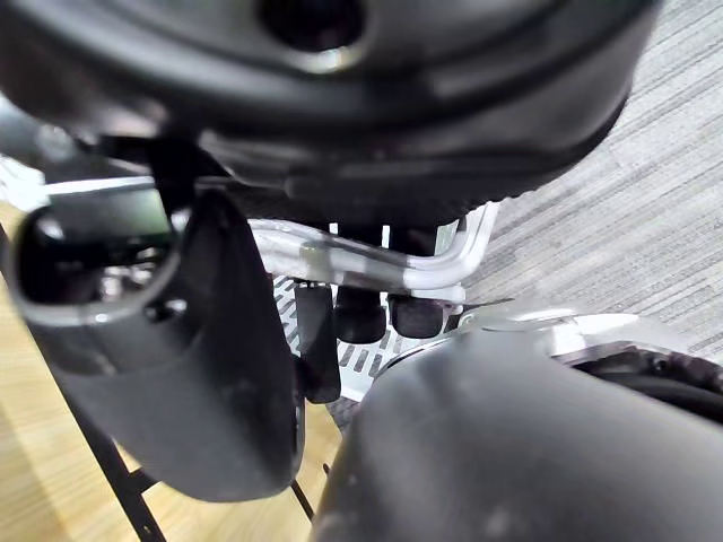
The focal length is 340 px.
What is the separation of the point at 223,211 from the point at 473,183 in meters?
0.043

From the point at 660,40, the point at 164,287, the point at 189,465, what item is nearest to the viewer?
the point at 164,287

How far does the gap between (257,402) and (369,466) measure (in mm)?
27

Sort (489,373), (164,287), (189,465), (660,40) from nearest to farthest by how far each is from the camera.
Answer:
(164,287), (189,465), (489,373), (660,40)

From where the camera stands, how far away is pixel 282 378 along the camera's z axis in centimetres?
7.5

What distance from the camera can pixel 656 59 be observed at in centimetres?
62.2

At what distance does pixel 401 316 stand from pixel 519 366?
4.3 cm

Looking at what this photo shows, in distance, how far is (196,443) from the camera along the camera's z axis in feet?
0.205

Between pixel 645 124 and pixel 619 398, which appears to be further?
pixel 645 124

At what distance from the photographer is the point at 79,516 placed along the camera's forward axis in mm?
230

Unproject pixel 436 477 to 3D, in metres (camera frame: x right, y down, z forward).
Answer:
(0.013, 0.037, 0.063)

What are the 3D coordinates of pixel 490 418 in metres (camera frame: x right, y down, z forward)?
(0.026, 0.030, 0.073)

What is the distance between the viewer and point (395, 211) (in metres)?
0.071

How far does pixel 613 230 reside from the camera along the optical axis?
2.128ft

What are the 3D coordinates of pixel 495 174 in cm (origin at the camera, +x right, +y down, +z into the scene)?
(2.2, -1.8, 6.0)

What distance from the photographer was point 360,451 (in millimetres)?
76

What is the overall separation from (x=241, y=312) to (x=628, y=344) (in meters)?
0.122

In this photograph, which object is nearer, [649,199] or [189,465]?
[189,465]

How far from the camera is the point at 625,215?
2.113 feet

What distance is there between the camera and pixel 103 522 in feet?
0.797

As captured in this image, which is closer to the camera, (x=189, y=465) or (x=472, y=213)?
(x=189, y=465)

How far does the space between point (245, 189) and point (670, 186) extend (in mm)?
820

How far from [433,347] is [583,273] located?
678mm
